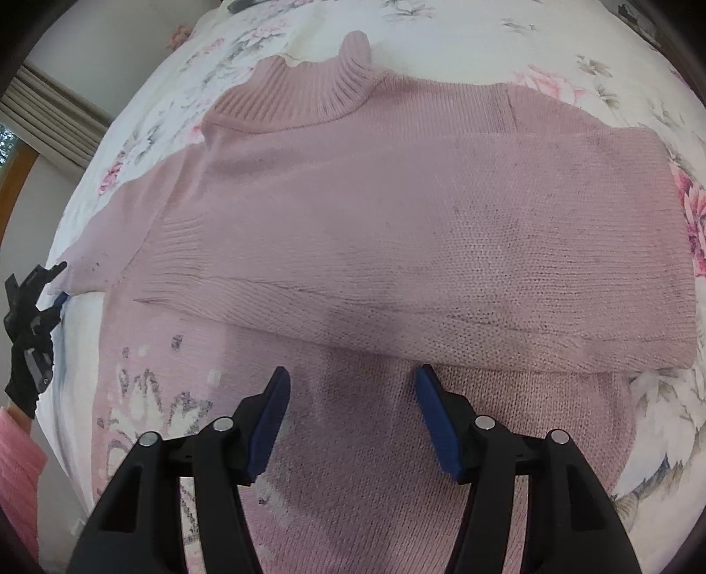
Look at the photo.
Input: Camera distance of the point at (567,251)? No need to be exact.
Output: 100 mm
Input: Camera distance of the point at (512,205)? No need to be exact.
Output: 115 mm
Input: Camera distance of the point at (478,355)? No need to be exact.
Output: 105 mm
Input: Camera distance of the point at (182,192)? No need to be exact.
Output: 215 mm
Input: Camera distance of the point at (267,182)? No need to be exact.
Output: 176 mm
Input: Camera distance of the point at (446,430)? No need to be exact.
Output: 77 mm
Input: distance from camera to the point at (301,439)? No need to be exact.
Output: 122 mm
